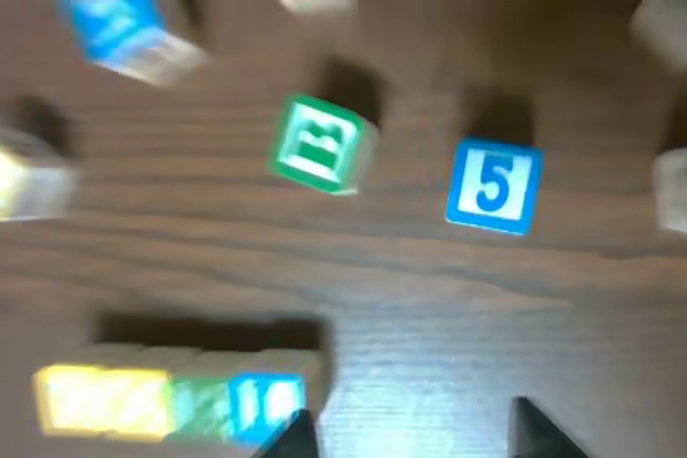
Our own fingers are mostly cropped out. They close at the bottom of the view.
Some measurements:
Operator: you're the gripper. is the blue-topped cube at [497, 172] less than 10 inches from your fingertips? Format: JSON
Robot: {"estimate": true}
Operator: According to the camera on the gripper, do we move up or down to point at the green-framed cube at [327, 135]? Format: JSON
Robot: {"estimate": "up"}
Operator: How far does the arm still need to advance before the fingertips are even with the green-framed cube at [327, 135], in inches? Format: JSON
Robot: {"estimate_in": 4.3}
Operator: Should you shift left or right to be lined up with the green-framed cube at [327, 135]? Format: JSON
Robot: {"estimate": "left"}
